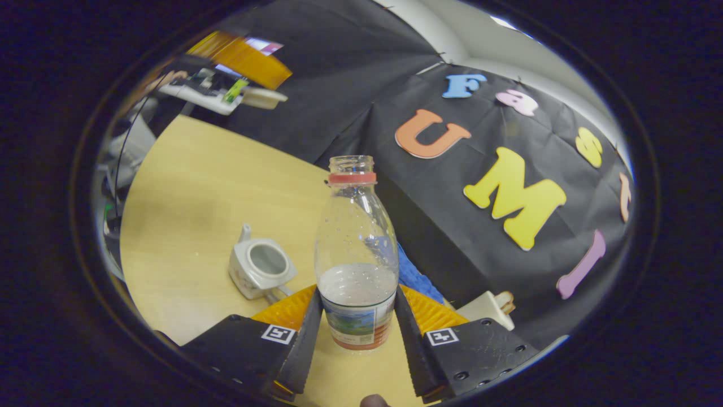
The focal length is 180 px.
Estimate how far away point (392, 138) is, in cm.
91.8
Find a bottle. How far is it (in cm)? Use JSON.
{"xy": [355, 247], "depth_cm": 10.4}
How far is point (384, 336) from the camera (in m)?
0.127
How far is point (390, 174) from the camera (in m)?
0.833
